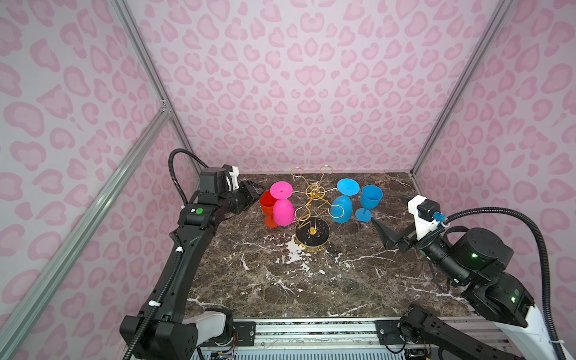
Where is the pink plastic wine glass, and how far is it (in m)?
(283, 215), 0.866 m
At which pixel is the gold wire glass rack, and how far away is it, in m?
(312, 230), 0.974 m
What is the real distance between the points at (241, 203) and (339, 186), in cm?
33.0
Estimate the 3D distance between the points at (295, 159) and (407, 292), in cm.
78.1
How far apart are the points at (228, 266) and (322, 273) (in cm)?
37.7
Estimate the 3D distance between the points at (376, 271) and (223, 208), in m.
0.65
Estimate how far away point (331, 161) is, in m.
1.21
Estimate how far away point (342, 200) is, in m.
0.82
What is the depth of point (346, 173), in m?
1.22
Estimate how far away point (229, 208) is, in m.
0.60
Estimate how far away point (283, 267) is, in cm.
89.7
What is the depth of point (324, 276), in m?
0.87
